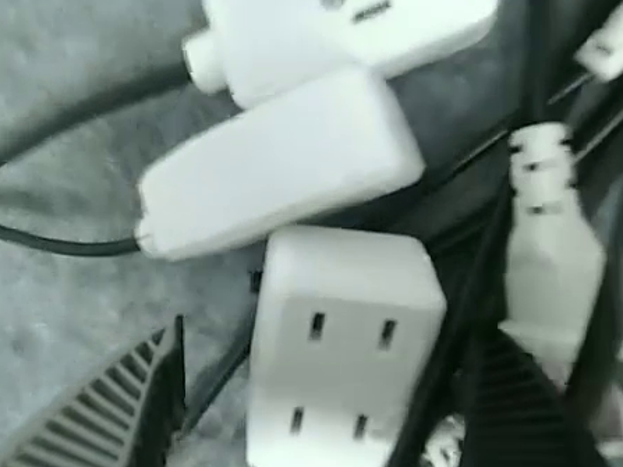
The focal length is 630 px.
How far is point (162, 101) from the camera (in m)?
0.157
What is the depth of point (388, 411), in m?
0.120
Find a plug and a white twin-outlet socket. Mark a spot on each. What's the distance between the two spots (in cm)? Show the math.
Plug: pixel (551, 257), depth ≈ 11.5 cm
White twin-outlet socket: pixel (343, 347), depth ≈ 11.6 cm
Difference in the image plane ≈ 4.1 cm
Depth difference = 11.6 − 11.5 = 0.1 cm
Straight-line distance = √(difference in the image plane² + depth difference²) = √(4.1² + 0.1²) = 4.1 cm
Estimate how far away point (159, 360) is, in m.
0.112
